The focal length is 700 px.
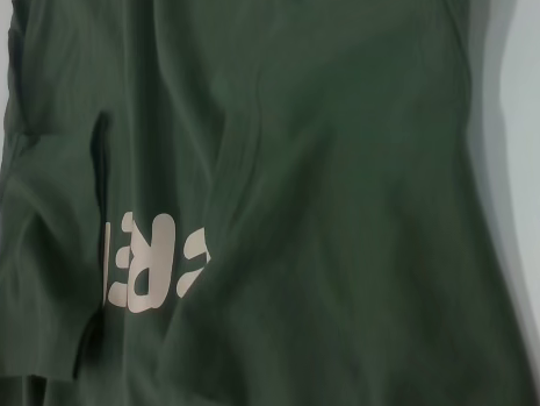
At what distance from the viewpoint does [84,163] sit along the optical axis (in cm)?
44.9

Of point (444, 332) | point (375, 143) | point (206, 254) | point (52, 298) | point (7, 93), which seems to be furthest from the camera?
point (7, 93)

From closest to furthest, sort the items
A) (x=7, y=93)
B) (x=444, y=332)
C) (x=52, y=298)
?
(x=444, y=332), (x=52, y=298), (x=7, y=93)

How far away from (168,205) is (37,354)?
12.8cm

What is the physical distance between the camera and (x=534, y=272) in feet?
0.708

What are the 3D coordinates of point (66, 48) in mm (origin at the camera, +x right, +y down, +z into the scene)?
(-152, -116, 529)

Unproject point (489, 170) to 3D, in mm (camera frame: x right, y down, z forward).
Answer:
(73, -11, 235)

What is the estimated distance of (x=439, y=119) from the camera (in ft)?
0.815

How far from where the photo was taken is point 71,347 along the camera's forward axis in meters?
0.392

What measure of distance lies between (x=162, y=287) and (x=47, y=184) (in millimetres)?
169

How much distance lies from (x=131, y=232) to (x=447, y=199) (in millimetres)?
200

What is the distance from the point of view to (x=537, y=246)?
217 millimetres

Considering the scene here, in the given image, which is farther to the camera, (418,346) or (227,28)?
(227,28)

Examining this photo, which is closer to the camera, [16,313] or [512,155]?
[512,155]

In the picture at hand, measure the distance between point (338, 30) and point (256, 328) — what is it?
0.129 metres

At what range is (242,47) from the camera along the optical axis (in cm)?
35.2

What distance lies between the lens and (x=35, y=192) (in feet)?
1.568

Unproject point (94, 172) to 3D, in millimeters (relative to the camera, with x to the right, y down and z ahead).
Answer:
(-109, -19, 440)

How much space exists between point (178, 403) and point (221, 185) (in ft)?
0.320

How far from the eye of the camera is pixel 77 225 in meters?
0.441

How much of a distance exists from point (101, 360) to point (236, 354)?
0.422 feet

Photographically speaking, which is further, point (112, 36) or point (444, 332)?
point (112, 36)

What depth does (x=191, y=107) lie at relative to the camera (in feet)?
1.200
